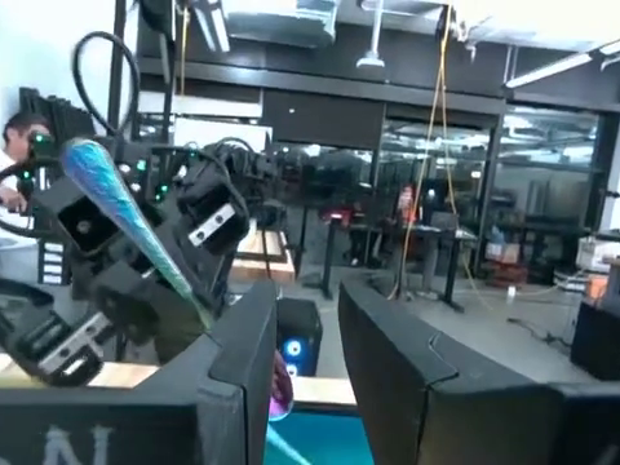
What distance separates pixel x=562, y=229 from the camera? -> around 5042 mm
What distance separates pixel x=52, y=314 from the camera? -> around 253 mm
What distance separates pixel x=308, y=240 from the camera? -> around 4587 mm
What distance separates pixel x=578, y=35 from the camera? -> around 4300 mm
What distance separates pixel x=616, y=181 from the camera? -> around 4654 mm
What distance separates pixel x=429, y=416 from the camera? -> around 63 mm
